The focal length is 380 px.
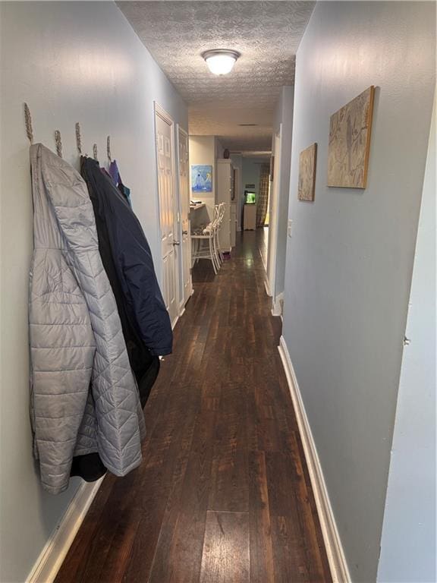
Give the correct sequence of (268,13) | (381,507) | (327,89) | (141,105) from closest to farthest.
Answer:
(381,507) < (327,89) < (268,13) < (141,105)

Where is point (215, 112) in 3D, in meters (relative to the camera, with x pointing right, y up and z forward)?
(-0.04, 2.33, 4.91)

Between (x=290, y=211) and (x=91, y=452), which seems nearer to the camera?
(x=91, y=452)

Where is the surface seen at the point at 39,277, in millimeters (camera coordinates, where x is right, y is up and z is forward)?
(-567, 44, 1188)

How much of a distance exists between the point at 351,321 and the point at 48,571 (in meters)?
1.43

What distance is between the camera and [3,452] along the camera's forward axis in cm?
112

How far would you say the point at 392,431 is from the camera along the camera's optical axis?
37.8 inches

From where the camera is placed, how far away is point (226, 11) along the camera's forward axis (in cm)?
206

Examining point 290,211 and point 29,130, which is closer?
point 29,130

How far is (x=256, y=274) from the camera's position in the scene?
20.7 feet

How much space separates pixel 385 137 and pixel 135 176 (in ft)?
5.97

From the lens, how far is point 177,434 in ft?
7.28

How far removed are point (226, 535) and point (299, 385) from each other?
1.04m

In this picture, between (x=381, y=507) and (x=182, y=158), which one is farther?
(x=182, y=158)

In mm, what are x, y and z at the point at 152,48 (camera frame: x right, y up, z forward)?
(-470, 1715, 2660)

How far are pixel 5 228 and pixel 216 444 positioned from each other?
5.24ft

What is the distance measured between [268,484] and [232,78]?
322 cm

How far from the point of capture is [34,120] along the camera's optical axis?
4.07 feet

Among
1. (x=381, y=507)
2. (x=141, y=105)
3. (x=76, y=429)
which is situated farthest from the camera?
(x=141, y=105)

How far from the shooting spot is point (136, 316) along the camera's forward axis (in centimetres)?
157

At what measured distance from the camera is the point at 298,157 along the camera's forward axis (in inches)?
105

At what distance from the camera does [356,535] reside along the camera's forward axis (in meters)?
1.23

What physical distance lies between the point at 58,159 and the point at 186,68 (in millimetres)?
2320
